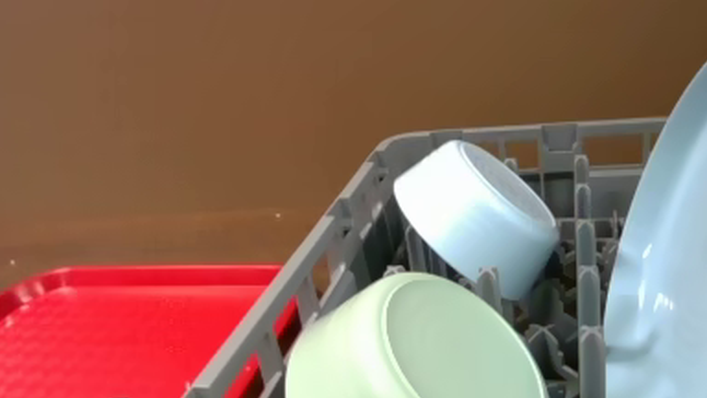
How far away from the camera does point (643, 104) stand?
0.545 metres

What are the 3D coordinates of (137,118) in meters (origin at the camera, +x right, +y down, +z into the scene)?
(-0.234, -0.088, 0.690)

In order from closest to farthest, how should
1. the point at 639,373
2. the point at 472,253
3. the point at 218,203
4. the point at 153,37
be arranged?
the point at 639,373, the point at 472,253, the point at 153,37, the point at 218,203

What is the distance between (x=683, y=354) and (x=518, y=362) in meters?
0.088

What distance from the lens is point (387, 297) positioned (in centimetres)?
24.6

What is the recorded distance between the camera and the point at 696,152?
0.305 m

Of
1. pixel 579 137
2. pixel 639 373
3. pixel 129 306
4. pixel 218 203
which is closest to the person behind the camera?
pixel 639 373

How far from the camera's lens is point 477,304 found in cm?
27.6

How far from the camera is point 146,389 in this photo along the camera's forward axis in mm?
424

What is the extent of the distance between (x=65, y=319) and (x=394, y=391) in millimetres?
416

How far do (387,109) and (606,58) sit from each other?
8.59 inches

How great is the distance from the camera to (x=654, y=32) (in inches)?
20.39

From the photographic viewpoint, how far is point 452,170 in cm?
36.4

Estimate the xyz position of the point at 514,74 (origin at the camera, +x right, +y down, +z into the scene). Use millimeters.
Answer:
(156, -120, 565)

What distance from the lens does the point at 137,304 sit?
536mm

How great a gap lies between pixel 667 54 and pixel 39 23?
2.086 feet

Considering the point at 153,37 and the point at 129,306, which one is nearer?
the point at 129,306

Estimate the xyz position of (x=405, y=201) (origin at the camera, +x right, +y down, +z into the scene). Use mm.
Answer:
(34, 2, 373)

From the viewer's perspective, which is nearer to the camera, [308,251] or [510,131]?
[308,251]

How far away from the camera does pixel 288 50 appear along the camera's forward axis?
24.17 inches

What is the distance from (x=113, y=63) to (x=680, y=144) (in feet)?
1.873

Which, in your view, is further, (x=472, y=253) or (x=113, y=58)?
(x=113, y=58)

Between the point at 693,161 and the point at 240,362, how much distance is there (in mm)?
257
